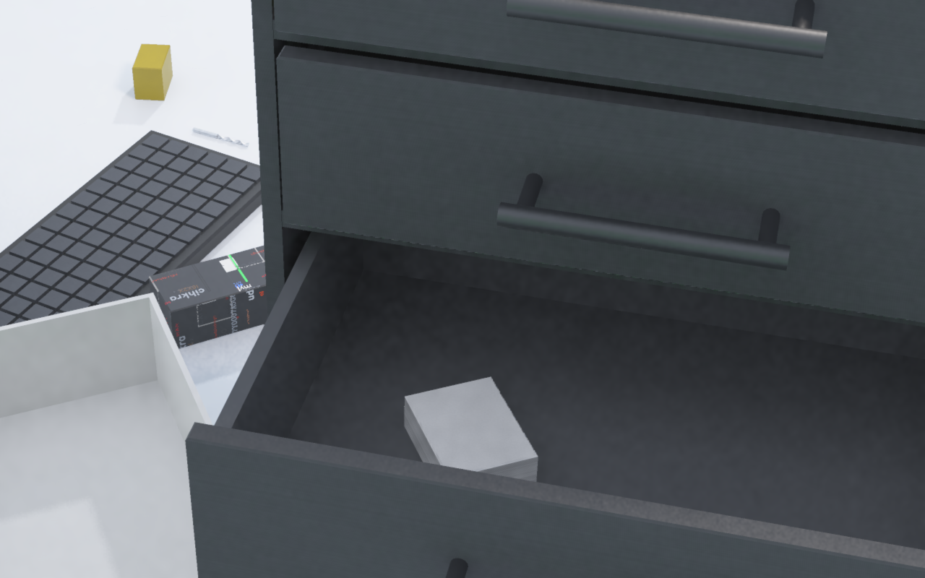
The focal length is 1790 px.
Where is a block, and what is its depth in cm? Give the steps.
Pixel: (152, 71)
Edge pixels: (151, 100), (153, 44)
Span in the image = √((153 - 151)² + (100 - 44)²) = 56 px
True span ≈ 5.0 cm
Distance = focal length × true span / span in the image = 1790 × 5.0 / 56 = 159.8 cm
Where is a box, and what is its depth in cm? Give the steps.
Pixel: (470, 430)
Edge pixels: (404, 410), (523, 431)
Span in the image = √((523 - 404)² + (431 - 410)²) = 121 px
True span ≈ 6.0 cm
Distance = focal length × true span / span in the image = 1790 × 6.0 / 121 = 88.8 cm
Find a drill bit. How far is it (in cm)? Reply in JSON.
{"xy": [218, 136], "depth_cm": 151.0}
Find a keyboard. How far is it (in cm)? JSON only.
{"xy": [127, 227], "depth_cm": 138.0}
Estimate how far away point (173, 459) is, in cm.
119.8
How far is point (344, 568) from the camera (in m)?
0.787
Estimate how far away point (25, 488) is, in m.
1.174
